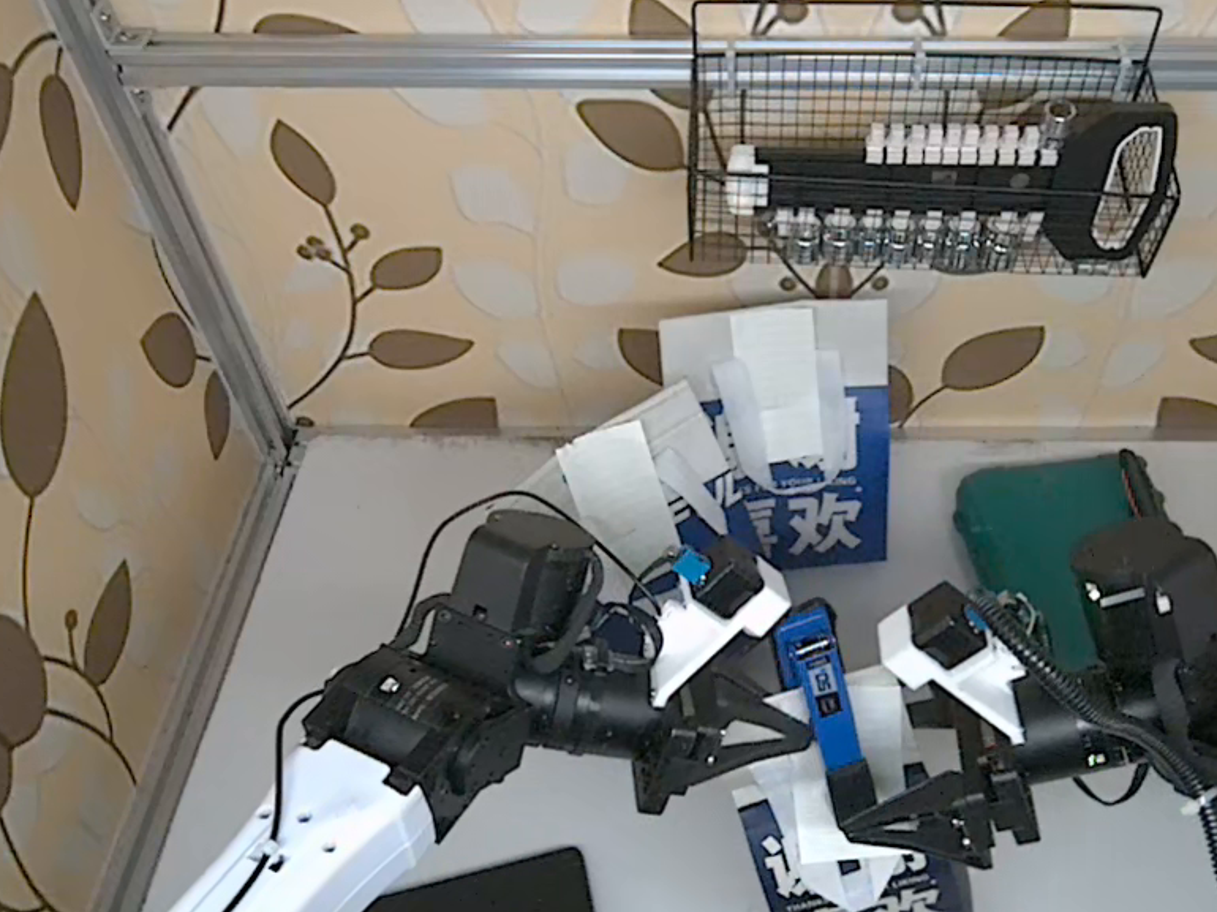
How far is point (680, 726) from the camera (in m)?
0.602
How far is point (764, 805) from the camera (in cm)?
73.1
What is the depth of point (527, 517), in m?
0.598
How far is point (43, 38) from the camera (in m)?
0.895
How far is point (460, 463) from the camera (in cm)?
123.8
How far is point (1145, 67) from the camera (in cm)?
91.3
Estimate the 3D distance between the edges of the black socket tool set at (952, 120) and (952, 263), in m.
0.108
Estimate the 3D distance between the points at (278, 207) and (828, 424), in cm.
54.0
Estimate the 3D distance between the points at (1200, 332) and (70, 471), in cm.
102.4
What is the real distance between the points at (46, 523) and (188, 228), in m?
0.322
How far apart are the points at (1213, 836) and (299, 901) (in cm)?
39.8
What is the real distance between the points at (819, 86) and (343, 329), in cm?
54.0
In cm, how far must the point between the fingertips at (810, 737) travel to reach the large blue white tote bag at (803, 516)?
40.9
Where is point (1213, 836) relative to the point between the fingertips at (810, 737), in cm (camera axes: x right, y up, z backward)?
17.8, -2.2, 14.8
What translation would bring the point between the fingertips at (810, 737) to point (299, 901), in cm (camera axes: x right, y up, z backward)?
-21.5, -3.2, 21.3
